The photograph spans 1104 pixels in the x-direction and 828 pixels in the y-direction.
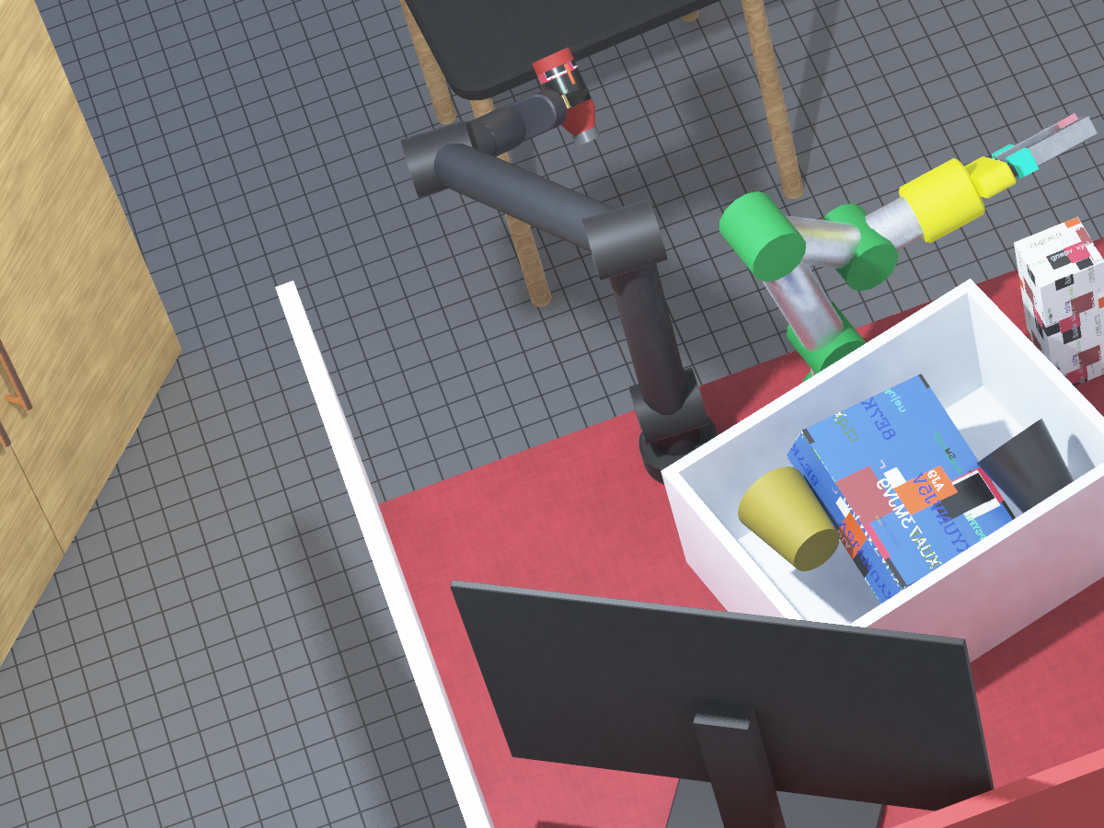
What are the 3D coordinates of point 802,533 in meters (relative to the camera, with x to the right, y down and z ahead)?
(0.259, 0.123, 4.205)

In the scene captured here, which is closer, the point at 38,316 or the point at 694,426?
the point at 694,426

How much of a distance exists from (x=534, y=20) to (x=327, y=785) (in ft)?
3.346

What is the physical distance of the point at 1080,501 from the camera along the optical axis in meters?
4.191

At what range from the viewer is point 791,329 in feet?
14.504

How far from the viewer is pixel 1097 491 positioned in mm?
4196

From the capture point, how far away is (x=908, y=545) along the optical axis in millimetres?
4213

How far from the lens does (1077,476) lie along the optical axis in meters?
4.365

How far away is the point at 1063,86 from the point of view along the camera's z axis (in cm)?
563.5

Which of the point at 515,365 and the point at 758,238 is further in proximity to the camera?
the point at 515,365

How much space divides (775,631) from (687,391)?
617mm

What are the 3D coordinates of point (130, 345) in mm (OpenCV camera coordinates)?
(-571, -93, 5505)

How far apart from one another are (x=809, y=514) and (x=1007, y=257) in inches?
52.85

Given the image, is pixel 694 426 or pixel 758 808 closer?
pixel 758 808

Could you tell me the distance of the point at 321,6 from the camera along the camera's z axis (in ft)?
19.663

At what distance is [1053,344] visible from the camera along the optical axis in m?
4.400

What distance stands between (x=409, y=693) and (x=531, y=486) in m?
0.774

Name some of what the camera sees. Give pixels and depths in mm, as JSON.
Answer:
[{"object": "cup", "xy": [1028, 467], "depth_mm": 4219}, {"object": "box", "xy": [899, 485], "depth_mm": 4242}]
